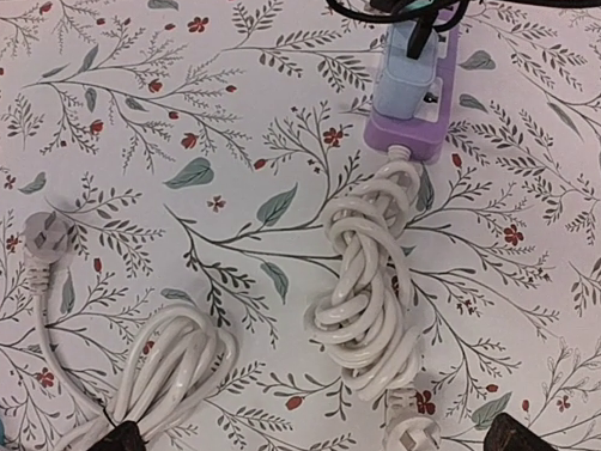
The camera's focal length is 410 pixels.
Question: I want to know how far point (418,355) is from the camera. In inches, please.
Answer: 8

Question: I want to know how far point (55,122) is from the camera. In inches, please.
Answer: 11

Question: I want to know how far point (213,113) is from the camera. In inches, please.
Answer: 11

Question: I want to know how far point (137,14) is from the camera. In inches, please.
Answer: 11

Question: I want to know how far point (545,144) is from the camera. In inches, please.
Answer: 10

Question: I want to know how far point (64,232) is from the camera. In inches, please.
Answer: 10

